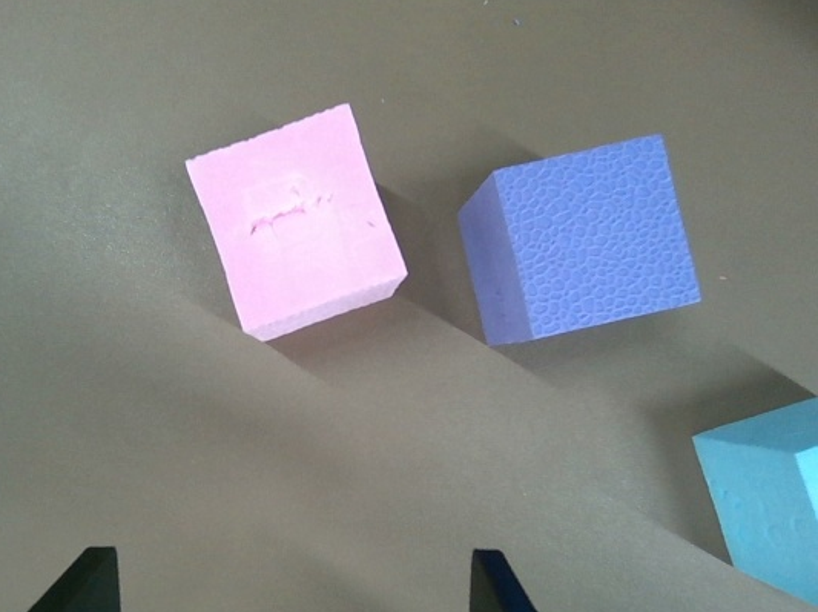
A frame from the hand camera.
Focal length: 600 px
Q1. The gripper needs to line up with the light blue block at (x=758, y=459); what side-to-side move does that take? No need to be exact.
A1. Right by 17 centimetres.

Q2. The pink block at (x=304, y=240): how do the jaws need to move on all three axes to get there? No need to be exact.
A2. Right by 0 centimetres, up by 10 centimetres, forward by 5 centimetres.

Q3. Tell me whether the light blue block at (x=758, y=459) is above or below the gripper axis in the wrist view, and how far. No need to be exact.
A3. Up by 2 centimetres.

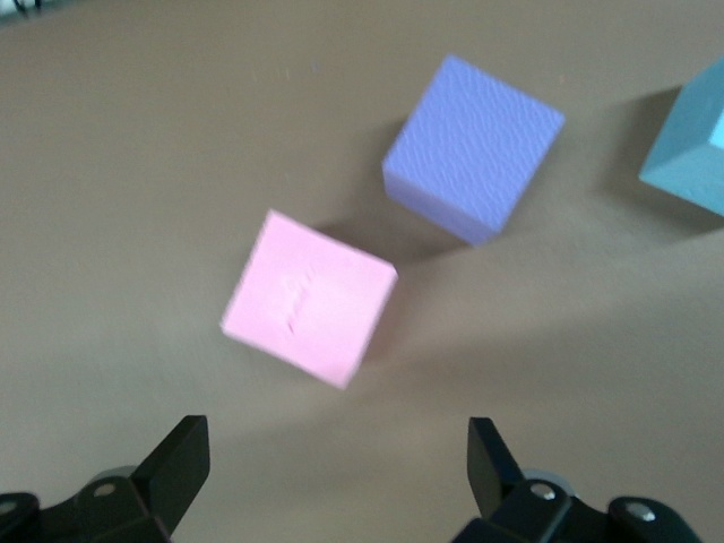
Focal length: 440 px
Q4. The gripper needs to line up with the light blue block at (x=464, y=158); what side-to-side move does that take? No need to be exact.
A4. Right by 5 centimetres.

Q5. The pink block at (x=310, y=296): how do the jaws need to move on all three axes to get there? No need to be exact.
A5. Left by 1 centimetre, up by 5 centimetres, forward by 4 centimetres.

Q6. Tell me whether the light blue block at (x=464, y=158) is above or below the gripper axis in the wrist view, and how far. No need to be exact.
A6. Up by 11 centimetres.

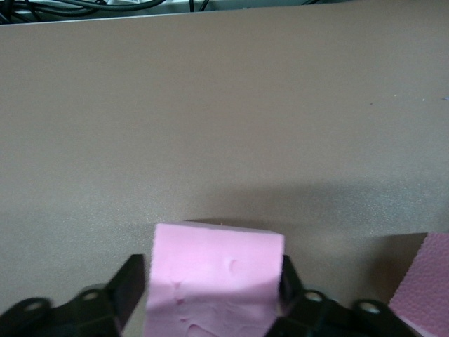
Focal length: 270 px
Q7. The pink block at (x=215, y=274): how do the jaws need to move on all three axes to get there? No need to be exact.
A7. Right by 1 centimetre, up by 2 centimetres, back by 4 centimetres.

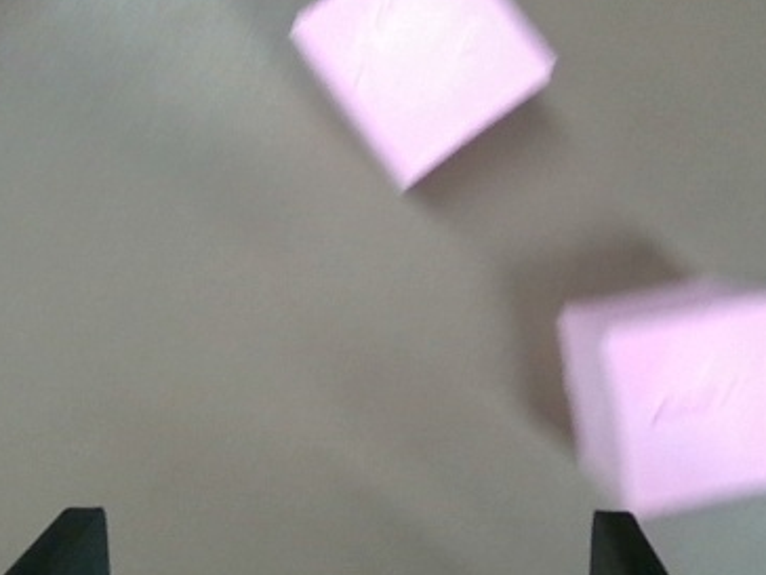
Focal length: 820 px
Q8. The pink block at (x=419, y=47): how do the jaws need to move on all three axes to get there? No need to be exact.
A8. Right by 2 centimetres, up by 12 centimetres, forward by 10 centimetres.

